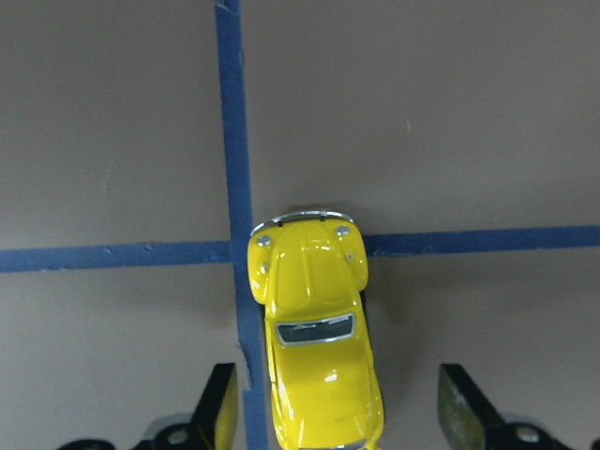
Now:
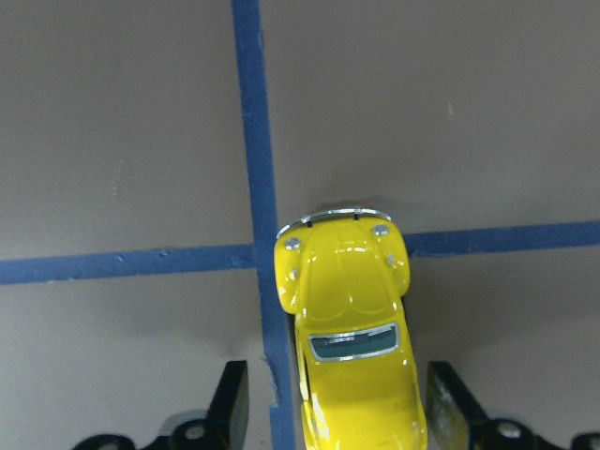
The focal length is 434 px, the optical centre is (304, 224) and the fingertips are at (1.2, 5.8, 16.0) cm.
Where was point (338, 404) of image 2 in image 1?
[300, 385]
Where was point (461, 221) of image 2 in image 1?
[417, 225]
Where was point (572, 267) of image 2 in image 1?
[517, 269]
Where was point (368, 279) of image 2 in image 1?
[330, 274]
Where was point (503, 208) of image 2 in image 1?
[455, 214]
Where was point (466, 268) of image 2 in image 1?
[422, 267]
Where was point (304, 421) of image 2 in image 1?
[273, 402]
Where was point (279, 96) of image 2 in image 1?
[257, 108]
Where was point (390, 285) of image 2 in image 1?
[350, 280]
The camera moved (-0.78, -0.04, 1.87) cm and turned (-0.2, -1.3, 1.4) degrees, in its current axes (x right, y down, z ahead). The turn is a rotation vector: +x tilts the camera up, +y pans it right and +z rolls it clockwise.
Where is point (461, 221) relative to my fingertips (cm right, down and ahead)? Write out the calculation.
Same point in image 1: (417, 225)
Lens distortion: small
With the camera's turn undone = (417, 225) rotated by (0.2, 1.3, -1.4) degrees = (428, 221)
Disparity in x = 428 − 461 = -33 px
Pixels from centre = 428 − 304 = 124 px
Depth = (focal length × move right − pixels from centre × move ahead) ÷ disparity = (434 × (-0.78) − 124 × 1.87) ÷ (-33) = (-338.52 − 231.88) ÷ (-33) = -570.4 ÷ (-33) = 17.3 cm
Right of the camera = (x − centre x) × depth ÷ focal length = (461 − 304) × 17.3 ÷ 434 = 6.3 cm
Down from the camera = (y − centre y) × depth ÷ focal length = (221 − 224) × 17.3 ÷ 434 = -0.1 cm
From the fingertips = (right, down, depth) − fingertips = (6.3, -0.1, 17.3) − (1.2, 5.8, 16.0) = (5.1, -5.9, 1.3) cm
Between the fingers? no
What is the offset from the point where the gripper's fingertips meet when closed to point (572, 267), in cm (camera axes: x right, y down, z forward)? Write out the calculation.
Same point in image 1: (517, 269)
Lens distortion: small
With the camera's turn undone = (517, 269) rotated by (0.2, 1.3, -1.4) degrees = (530, 263)
Disparity in x = 530 − 572 = -42 px
Pixels from centre = 530 − 304 = 226 px
Depth = (focal length × move right − pixels from centre × move ahead) ÷ disparity = (434 × (-0.78) − 226 × 1.87) ÷ (-42) = (-338.52 − 422.62) ÷ (-42) = -761.14 ÷ (-42) = 18.1 cm
Right of the camera = (x − centre x) × depth ÷ focal length = (572 − 304) × 18.1 ÷ 434 = 11.2 cm
Down from the camera = (y − centre y) × depth ÷ focal length = (267 − 224) × 18.1 ÷ 434 = 1.8 cm
From the fingertips = (right, down, depth) − fingertips = (11.2, 1.8, 18.1) − (1.2, 5.8, 16.0) = (10.0, -4.0, 2.1) cm
Between the fingers? no
